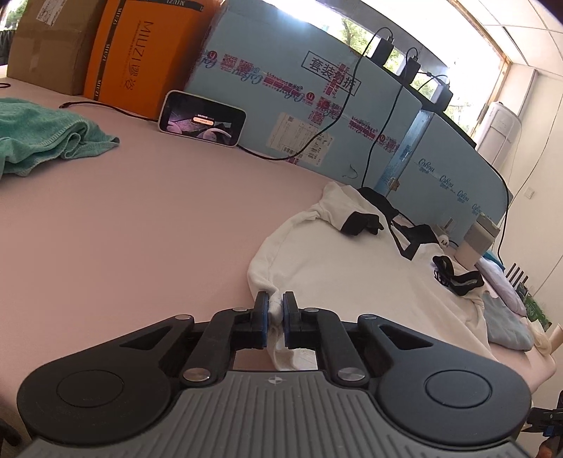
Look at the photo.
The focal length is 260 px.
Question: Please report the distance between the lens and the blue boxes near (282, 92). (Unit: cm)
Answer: Approximately 43.6 cm

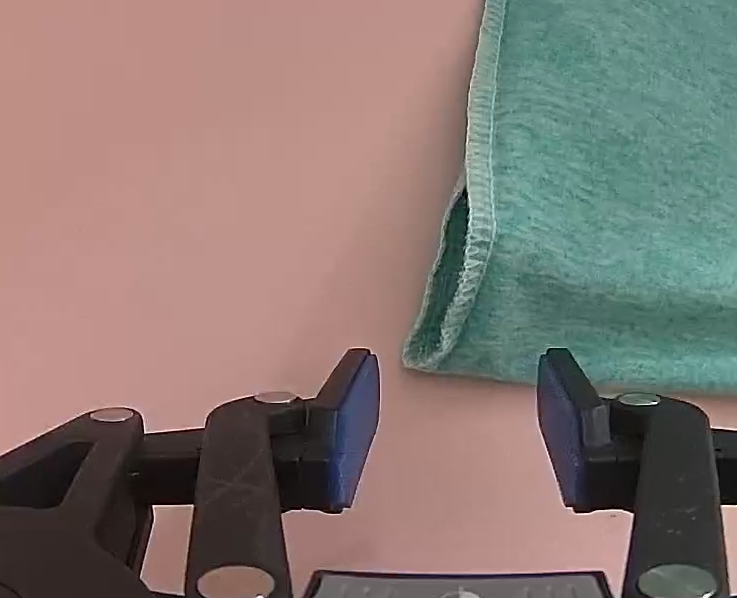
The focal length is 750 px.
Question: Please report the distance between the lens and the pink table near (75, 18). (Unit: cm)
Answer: Approximately 18.2 cm

